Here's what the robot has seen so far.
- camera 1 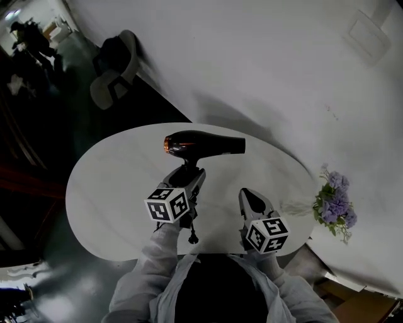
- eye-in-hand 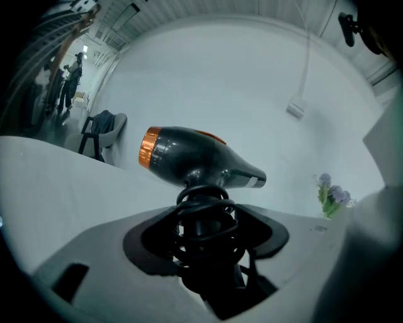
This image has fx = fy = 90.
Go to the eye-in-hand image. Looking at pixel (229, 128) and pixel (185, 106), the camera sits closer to pixel (229, 128).
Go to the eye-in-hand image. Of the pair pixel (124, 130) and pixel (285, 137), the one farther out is pixel (124, 130).
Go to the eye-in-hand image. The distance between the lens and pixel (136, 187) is 25.5 cm.
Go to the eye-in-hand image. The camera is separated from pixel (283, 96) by 35.0 cm.
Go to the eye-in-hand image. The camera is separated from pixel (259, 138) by 40.7 cm.
